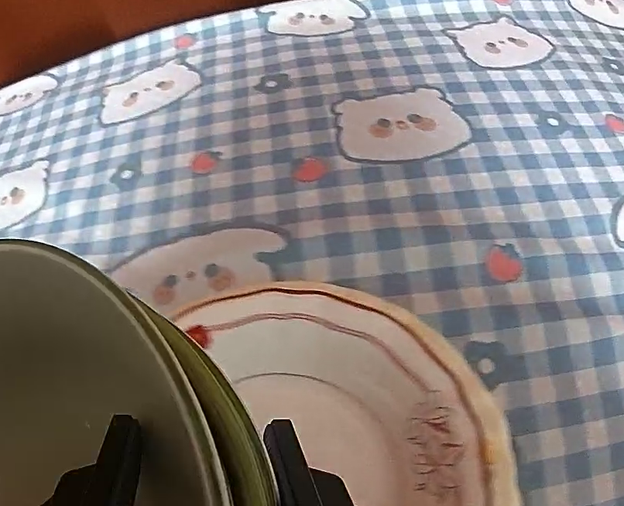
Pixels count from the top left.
Q: Would the white plate at <366, 401> be more than 100 millimetres from the camera in this shot? True or false?
A: True.
Q: Which is nearer to the camera, would you say: the checked desk at <473, 200> or the point at <162, 114>?
A: The checked desk at <473, 200>.
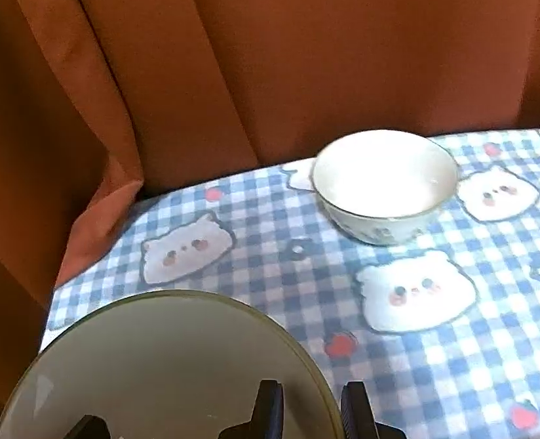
Q: Would the plate at <162, 368> be more than 62 millimetres from the camera in this shot? True or false?
A: True.
Q: Which is nearer to the camera, would you say: the orange-brown curtain at <312, 7> or the point at <173, 436>?
A: The point at <173, 436>.
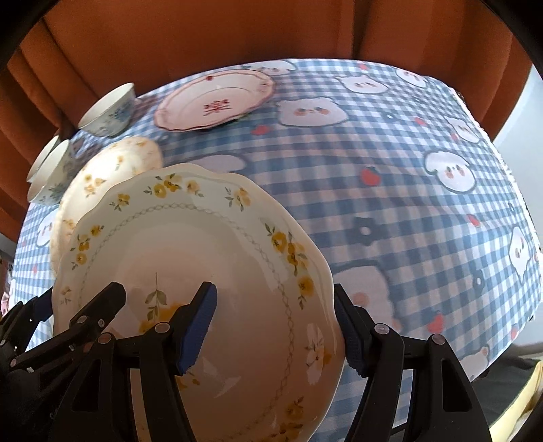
Q: Would the point at <273, 68> be more than 200 millimetres from the camera in this shot? True or false?
A: True.
Q: Which is nearer to the camera, would you say: the round yellow-flowered plate at <112, 163> or the point at <182, 270>?
A: The point at <182, 270>.
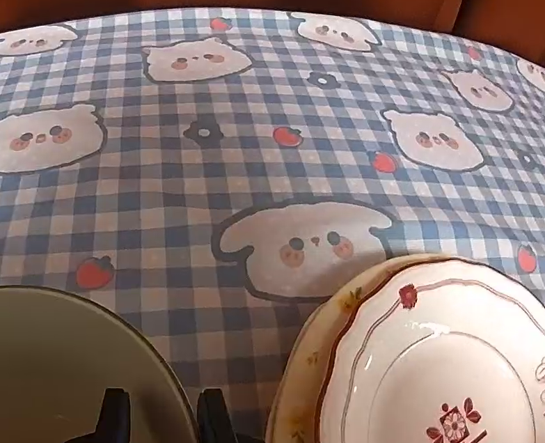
Q: Would the white flowered plate at <461, 416> be more than 77 millimetres from the camera in this shot? True or false?
A: True.
Q: Which is nearer to the camera, would you say: the point at <191, 389> or the checked tablecloth at <133, 180>?
A: The point at <191, 389>.
